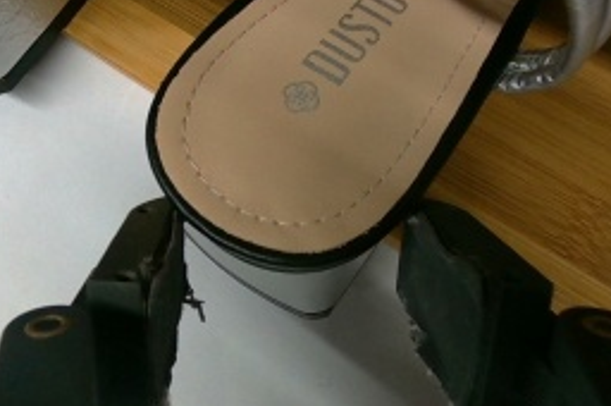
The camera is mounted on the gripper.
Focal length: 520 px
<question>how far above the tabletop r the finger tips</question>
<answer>4.0 cm</answer>
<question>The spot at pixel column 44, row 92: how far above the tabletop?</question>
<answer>0.0 cm</answer>
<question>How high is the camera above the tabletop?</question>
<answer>15.1 cm</answer>
